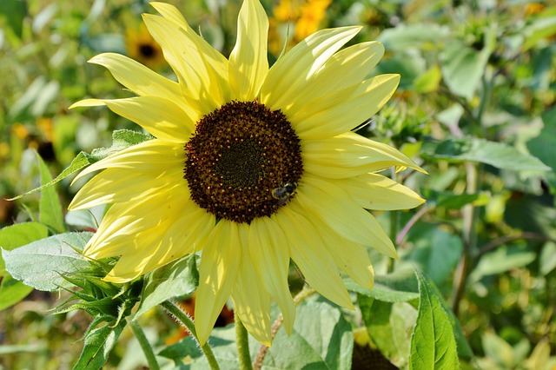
longest extent of the yellow petal at (251,294): 62 millimetres.
the yellow petal at (251,294) width, estimated: 18 millimetres.
object width the flower disc floret at (241,161): 64 millimetres.
